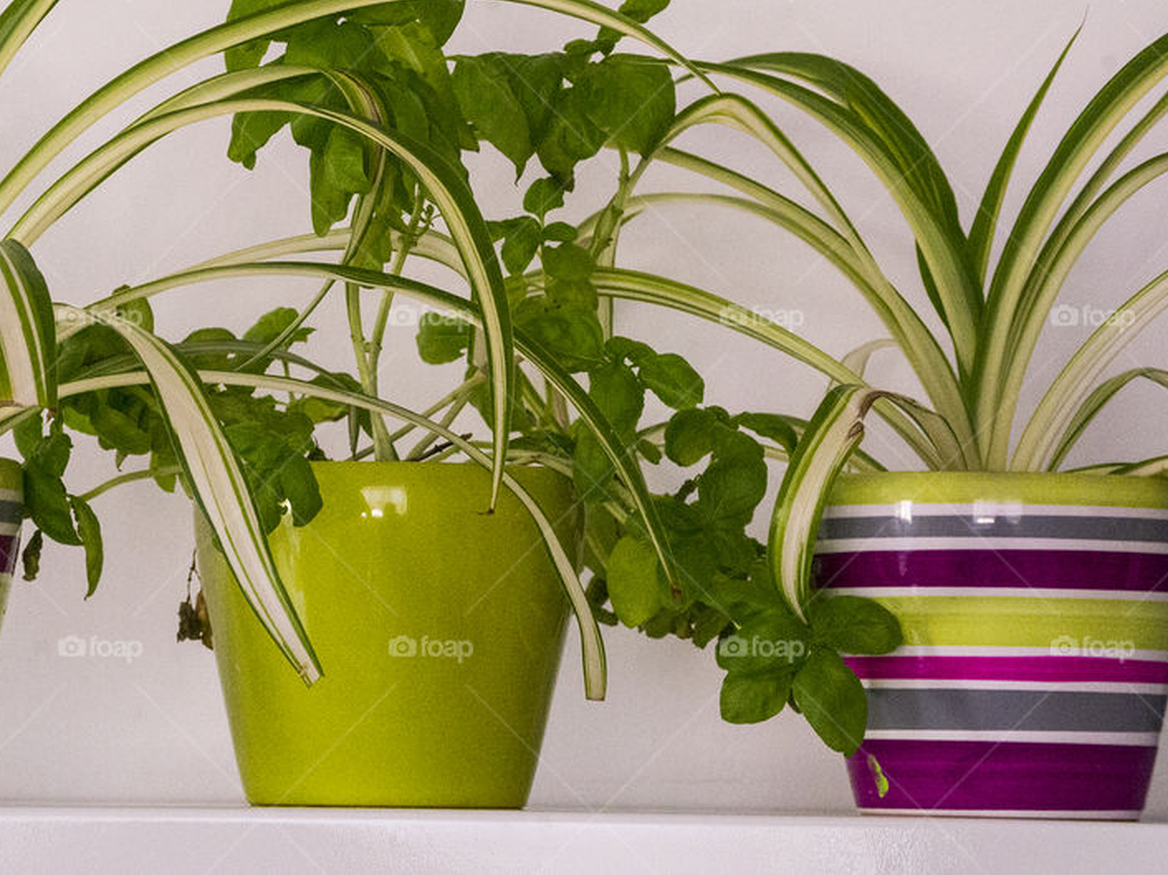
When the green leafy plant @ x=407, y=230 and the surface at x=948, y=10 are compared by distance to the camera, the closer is the green leafy plant @ x=407, y=230.
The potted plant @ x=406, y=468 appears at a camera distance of 77.9 cm.
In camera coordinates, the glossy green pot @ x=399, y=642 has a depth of 77.1 cm.
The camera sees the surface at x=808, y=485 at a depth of 73.3 cm.
